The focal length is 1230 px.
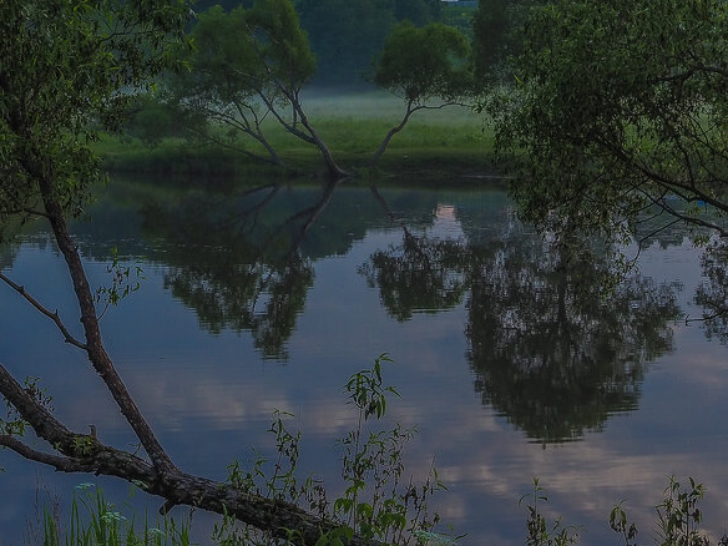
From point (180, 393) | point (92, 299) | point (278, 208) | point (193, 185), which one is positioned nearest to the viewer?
point (92, 299)

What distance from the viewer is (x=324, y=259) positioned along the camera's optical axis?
139 ft

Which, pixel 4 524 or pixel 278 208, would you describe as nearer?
pixel 4 524

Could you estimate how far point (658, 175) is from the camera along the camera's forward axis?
15365 millimetres

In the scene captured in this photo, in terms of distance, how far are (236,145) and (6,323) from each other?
4813cm

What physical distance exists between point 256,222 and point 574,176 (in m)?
37.3

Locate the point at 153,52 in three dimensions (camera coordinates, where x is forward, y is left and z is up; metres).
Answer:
(13.70, 2.35, 2.47)

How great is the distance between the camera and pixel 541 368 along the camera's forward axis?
25.7 meters

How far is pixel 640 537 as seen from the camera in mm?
15258

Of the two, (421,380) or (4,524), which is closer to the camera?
(4,524)

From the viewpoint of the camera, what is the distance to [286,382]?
23947 mm

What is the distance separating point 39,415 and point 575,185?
7.03m

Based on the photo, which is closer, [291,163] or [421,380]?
[421,380]

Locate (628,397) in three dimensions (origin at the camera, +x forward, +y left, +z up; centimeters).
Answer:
(2357, -489, -231)

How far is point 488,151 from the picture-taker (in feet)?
239

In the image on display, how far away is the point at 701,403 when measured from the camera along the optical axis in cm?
2328

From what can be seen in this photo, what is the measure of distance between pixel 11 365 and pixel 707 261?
23075 millimetres

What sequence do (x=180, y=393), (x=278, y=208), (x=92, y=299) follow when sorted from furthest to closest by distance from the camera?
1. (x=278, y=208)
2. (x=180, y=393)
3. (x=92, y=299)

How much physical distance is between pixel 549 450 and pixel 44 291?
19.5 m

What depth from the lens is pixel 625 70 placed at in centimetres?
1406

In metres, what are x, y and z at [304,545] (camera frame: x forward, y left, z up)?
(12.22, 0.59, -2.71)

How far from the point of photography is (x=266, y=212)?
55.8 m

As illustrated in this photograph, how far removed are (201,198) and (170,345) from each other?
3484 cm
